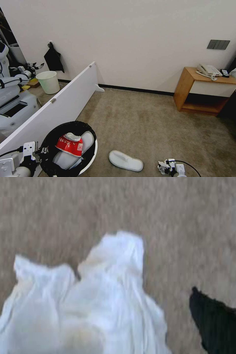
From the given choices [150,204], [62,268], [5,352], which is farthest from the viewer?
[150,204]

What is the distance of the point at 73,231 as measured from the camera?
0.177m

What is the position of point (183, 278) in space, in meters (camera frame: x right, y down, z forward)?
(0.043, 0.007, 0.187)

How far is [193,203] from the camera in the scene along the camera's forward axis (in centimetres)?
20.7

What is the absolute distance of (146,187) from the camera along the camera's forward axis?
20.2 cm

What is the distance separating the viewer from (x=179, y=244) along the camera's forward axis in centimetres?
19.4

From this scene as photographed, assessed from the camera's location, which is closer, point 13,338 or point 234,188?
point 13,338

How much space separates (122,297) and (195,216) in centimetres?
8.7

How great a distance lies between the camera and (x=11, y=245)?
162 millimetres

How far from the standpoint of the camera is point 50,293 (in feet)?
0.489

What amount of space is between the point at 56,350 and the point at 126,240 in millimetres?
61

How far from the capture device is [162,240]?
0.192 m

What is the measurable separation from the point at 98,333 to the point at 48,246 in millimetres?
58

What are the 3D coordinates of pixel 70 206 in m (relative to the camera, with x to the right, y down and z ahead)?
(-0.033, -0.031, 0.182)

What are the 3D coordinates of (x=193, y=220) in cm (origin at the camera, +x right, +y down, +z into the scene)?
(5.2, -2.3, 20.3)

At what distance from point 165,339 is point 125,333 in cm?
3.6

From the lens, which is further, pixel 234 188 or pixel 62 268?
pixel 234 188

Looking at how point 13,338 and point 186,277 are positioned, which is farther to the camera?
point 186,277

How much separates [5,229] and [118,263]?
0.259 ft

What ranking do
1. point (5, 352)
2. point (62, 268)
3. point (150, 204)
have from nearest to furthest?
point (5, 352)
point (62, 268)
point (150, 204)

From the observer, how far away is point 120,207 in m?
0.191

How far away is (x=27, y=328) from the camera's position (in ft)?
0.454
